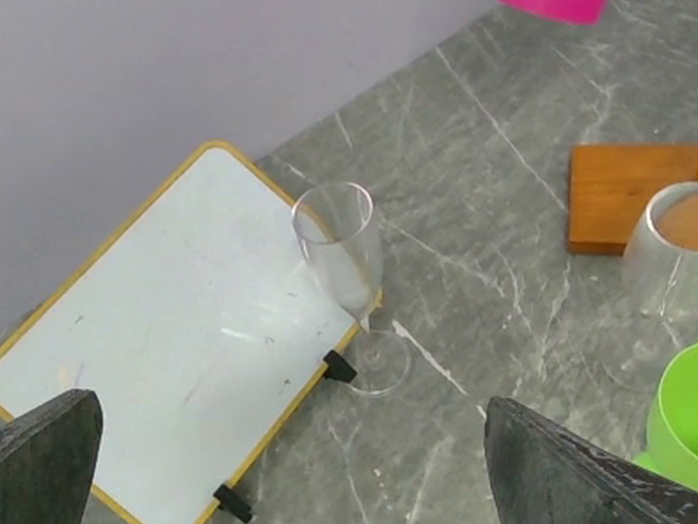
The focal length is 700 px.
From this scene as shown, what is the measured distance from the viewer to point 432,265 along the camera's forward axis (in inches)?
26.67

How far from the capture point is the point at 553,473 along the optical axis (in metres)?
0.109

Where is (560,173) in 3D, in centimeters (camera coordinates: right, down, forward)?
(20.9, -8.7, 71.9)

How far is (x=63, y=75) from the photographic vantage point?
60.7cm

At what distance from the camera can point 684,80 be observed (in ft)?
2.511

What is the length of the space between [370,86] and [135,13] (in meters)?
0.311

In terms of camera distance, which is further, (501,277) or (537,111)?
(537,111)

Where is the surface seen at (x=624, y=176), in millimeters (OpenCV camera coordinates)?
(256, -78, 678)

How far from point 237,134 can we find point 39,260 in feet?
0.817

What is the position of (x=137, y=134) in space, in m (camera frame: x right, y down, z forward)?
(-0.210, -0.127, 0.689)

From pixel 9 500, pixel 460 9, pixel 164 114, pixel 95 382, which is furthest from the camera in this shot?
pixel 460 9

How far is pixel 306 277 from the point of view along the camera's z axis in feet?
2.032

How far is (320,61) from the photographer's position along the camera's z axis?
775 mm

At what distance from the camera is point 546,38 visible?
0.841 metres

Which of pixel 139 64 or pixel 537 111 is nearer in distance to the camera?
pixel 139 64

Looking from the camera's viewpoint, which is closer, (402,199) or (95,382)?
(95,382)

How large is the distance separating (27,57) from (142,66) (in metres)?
0.106

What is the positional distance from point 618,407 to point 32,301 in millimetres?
587

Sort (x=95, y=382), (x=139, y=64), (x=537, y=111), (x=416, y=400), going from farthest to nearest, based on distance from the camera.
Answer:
1. (x=537, y=111)
2. (x=139, y=64)
3. (x=416, y=400)
4. (x=95, y=382)

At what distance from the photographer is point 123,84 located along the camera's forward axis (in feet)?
2.128

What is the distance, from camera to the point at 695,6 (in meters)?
0.832

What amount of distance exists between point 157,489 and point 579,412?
0.345 metres

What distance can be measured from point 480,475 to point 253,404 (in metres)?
0.193
